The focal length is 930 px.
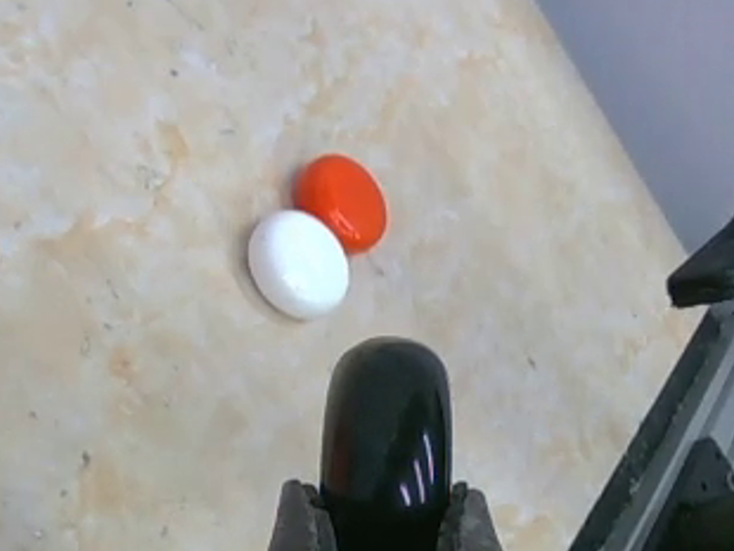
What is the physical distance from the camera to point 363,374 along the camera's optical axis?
0.455ft

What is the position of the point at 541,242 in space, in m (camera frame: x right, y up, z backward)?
(0.111, 0.020, -0.594)

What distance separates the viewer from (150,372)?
13.70 inches

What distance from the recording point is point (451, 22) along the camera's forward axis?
2.070 feet

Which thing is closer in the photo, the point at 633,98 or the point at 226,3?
the point at 226,3

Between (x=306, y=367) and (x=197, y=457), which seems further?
(x=306, y=367)

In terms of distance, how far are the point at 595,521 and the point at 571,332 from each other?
0.123 metres

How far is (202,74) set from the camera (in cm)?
44.1

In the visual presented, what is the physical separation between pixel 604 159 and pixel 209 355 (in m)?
0.438

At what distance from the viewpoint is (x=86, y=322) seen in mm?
339

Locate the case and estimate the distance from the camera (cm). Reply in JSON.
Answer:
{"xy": [387, 443], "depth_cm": 13.1}

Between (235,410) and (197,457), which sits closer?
(197,457)

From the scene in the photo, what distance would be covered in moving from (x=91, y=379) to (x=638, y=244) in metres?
0.476

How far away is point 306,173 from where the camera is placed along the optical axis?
1.453 feet

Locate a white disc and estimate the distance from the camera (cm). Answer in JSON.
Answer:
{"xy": [299, 263], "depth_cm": 40.1}

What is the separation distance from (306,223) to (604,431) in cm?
25.1

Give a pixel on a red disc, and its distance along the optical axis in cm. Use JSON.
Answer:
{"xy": [342, 202], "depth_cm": 43.8}

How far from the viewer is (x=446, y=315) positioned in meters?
0.492

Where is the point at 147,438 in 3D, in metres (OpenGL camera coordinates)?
(-0.080, -0.060, -0.335)

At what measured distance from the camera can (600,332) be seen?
1.966 ft
